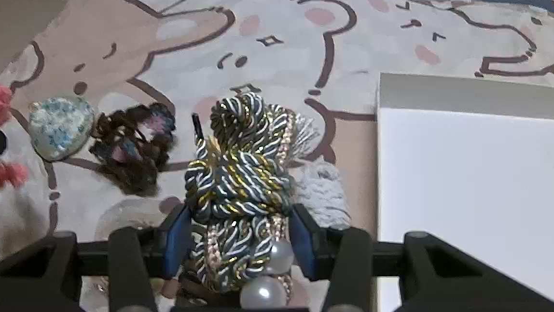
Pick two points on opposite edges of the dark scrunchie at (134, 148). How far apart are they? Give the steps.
Actual size ≈ 8.8 cm
Edges: (95, 122), (169, 158)
Apparent size = √((169 - 95)² + (158 - 122)²) = 82 px
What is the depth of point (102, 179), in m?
0.37
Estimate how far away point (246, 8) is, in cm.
54.3
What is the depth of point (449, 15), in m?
0.49
